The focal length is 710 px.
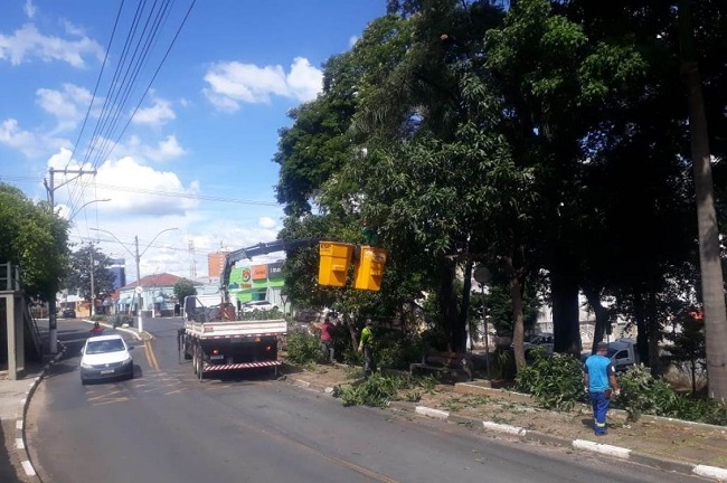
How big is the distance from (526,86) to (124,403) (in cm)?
1229

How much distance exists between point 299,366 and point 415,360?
459 centimetres

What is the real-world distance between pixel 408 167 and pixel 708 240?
6.00 metres

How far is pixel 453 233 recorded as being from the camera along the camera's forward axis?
1619 cm

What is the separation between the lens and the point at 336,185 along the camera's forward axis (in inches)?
833

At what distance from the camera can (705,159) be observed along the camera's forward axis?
1298 centimetres

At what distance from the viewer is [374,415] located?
14789mm

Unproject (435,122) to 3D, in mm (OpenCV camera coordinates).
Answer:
(1668, -2754, 16359)

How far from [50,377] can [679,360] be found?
2127cm

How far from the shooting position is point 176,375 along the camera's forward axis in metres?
23.8

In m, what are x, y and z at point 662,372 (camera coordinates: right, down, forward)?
(9.20, 4.04, 21.77)

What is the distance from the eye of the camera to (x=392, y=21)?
26406 millimetres

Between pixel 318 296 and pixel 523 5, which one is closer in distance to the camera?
pixel 523 5

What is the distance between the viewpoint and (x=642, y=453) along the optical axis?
1012 cm

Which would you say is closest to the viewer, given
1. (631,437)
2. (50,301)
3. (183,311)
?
(631,437)

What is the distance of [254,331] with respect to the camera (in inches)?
829

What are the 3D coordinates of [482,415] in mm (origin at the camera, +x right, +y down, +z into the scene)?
(2314, 3379, 13750)

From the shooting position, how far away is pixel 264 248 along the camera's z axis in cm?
2139

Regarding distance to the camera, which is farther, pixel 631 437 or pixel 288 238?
pixel 288 238

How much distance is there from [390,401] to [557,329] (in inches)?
224

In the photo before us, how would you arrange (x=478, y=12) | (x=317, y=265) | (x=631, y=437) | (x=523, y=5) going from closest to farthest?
(x=631, y=437) < (x=523, y=5) < (x=478, y=12) < (x=317, y=265)

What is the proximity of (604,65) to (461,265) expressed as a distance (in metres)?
9.30

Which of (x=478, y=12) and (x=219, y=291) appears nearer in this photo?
(x=478, y=12)
